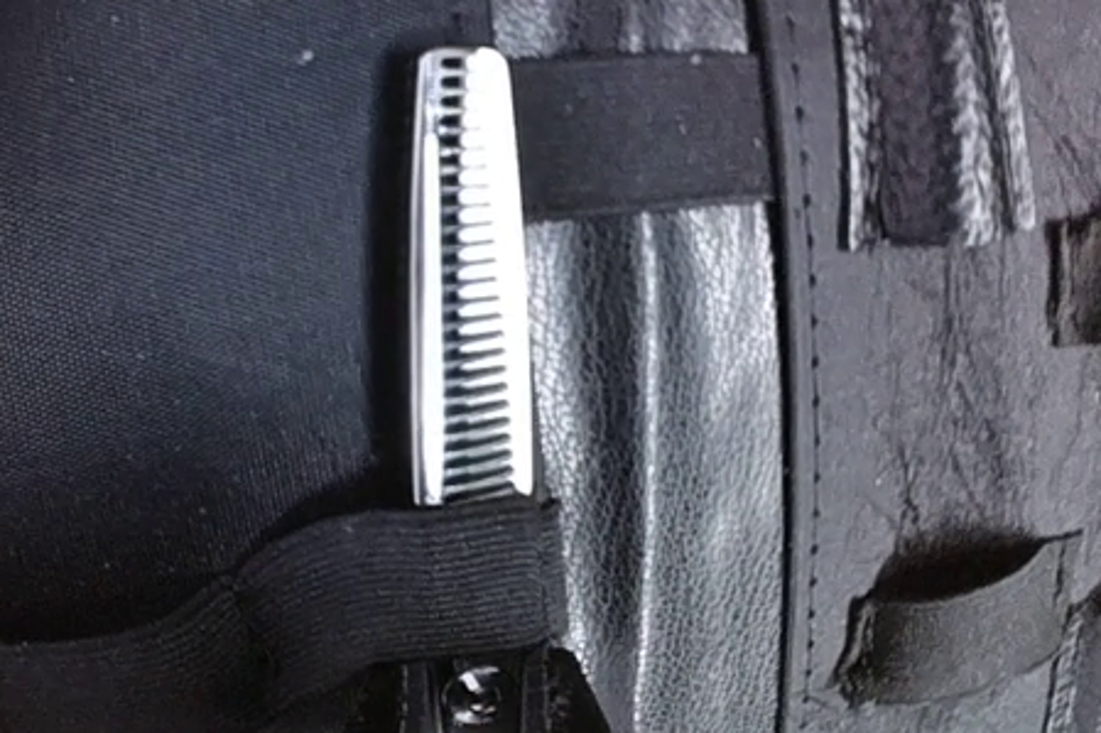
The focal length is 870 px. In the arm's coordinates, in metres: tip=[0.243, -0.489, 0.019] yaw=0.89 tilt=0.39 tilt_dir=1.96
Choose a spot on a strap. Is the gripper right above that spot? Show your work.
Strap: pixel (356, 592)
Where the gripper would land: (471, 685)
Offset right in the image ≈ -0.013 m
Offset up in the image ≈ 0.015 m
Image right, in the arm's axes = (cos(yaw), sin(yaw)) = (cos(0.89), sin(0.89)) = (0.629, 0.777)
Image up, in the arm's axes = (-sin(yaw), cos(yaw)) = (-0.777, 0.629)
Move = offset right × image right + offset up × image up = -0.013 × (0.629, 0.777) + 0.015 × (-0.777, 0.629) = (-0.020, -0.001) m
Target = tip + move = (0.243, -0.489) + (-0.020, -0.001) = (0.223, -0.490) m
Length of the move = √((-0.020)² + (-0.001)²) = 0.02002 m
Lined up (within 0.02 m)? 0.02002 ≥ 0.02, so no
